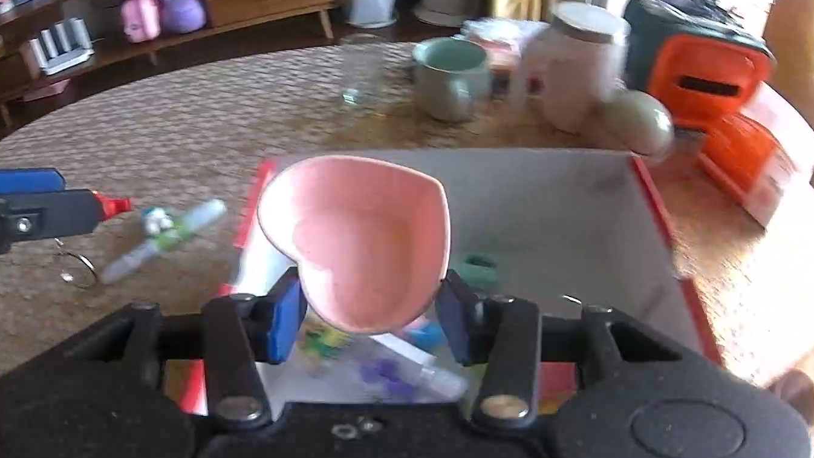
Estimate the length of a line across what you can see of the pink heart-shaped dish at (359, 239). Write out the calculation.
Actual span ≈ 6.5 cm
Opposite edges: (256, 216), (446, 268)
Apparent span = √((446 - 256)² + (268 - 216)²) = 197 px
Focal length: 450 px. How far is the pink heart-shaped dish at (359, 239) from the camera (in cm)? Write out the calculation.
Depth = focal length × actual span / apparent span = 450 × 6.5 / 197 = 14.8 cm
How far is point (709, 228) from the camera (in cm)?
36.2
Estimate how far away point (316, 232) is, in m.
0.16
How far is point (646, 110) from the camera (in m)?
0.39
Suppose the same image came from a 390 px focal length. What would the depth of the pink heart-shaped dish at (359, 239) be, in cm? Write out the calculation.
Depth = focal length × actual span / apparent span = 390 × 6.5 / 197 = 12.9 cm
